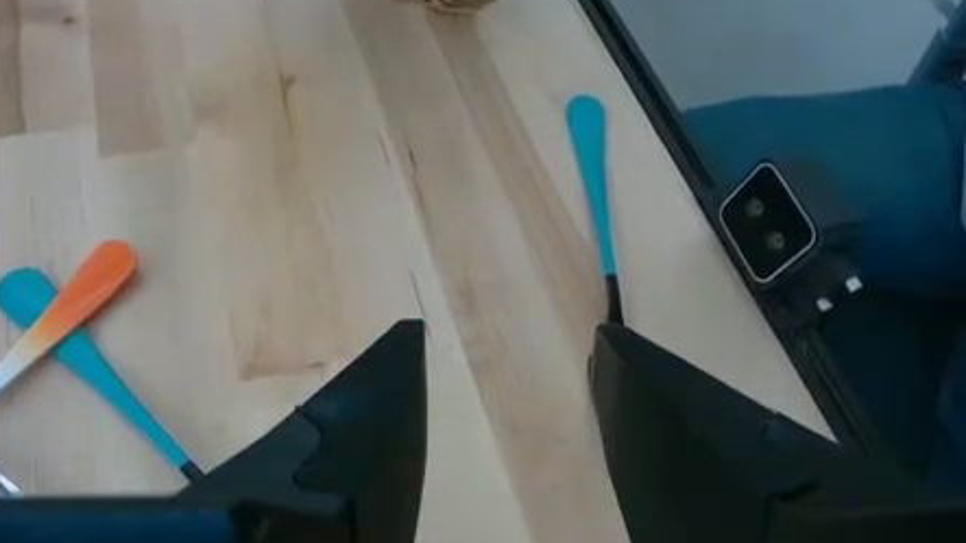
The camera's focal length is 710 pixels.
[INFO] remaining stroke from fingertips to the teal-handled fork: 15.7cm
[INFO] the teal-handled fork left or right of hand: left
